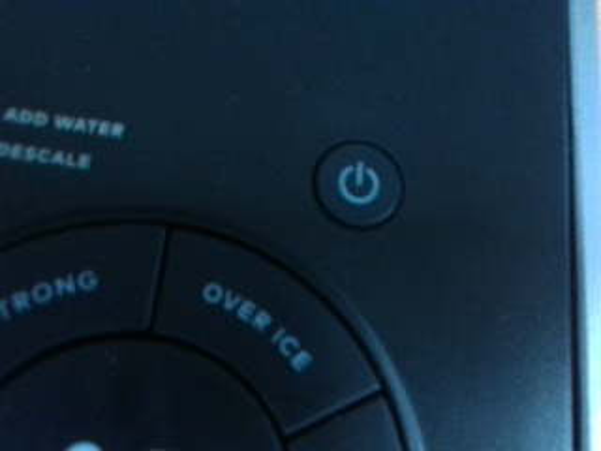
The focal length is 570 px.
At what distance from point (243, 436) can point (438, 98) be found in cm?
5.2

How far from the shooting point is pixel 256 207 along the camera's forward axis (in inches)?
2.94

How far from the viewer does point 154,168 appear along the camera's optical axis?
0.243 ft

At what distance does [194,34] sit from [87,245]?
32mm

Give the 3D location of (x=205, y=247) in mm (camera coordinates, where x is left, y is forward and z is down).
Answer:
(13, 71, 3)

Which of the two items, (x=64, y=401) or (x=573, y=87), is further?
(x=573, y=87)

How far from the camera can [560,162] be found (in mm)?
83

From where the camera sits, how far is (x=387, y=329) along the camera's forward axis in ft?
0.24

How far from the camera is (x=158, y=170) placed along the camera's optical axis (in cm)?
7.4

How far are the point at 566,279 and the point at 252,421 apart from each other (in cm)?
4.6

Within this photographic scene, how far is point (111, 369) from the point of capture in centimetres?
6.6

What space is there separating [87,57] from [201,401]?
0.05m

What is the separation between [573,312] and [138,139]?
0.06m

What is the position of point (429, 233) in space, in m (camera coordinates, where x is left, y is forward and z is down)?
(-0.016, 0.077, 0.001)

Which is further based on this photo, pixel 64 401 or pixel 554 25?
pixel 554 25

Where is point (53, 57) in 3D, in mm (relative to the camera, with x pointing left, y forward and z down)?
(34, 76, -22)

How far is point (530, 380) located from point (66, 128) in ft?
0.22

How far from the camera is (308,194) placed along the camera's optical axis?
0.250ft

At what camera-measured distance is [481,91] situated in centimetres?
8.4

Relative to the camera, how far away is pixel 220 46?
8.0 centimetres
